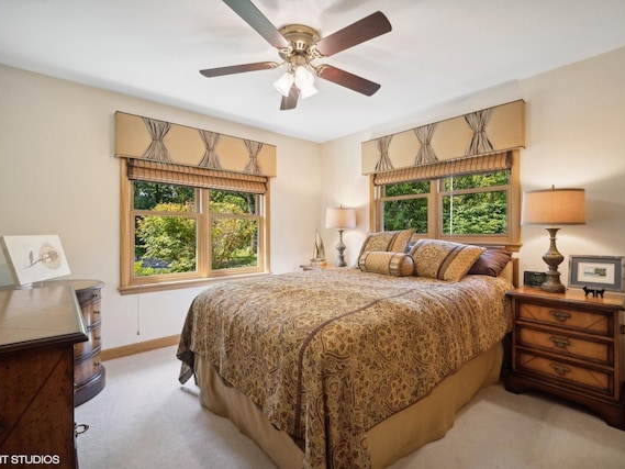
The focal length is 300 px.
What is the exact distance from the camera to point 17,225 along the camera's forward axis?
8.32 ft

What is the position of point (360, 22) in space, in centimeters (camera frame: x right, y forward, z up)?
(25, 153, 107)

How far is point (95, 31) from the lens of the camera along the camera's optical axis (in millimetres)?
2057

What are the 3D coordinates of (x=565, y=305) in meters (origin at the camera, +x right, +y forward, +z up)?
(1.67, 1.97, -0.47)

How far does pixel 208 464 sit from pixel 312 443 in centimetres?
82

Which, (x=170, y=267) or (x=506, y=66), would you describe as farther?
(x=170, y=267)

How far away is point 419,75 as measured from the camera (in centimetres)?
259

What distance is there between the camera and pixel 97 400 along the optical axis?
2216mm

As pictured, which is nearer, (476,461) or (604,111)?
(476,461)

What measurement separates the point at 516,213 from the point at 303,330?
241 cm

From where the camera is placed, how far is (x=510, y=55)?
228cm

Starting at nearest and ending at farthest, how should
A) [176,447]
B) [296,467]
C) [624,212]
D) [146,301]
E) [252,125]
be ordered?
[296,467]
[176,447]
[624,212]
[146,301]
[252,125]

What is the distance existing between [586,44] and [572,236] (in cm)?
141

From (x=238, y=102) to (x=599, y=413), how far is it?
149 inches

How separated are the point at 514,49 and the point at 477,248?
1512 millimetres

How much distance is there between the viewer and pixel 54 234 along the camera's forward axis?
266 centimetres

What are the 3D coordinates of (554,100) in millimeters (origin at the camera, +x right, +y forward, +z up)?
(2007, 2472, 1112)

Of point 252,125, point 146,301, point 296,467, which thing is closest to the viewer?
point 296,467

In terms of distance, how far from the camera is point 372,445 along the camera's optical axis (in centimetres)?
135

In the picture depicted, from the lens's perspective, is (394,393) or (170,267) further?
(170,267)

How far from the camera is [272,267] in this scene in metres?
4.13

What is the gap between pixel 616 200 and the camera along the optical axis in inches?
86.0

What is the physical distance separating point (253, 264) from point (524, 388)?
309 centimetres
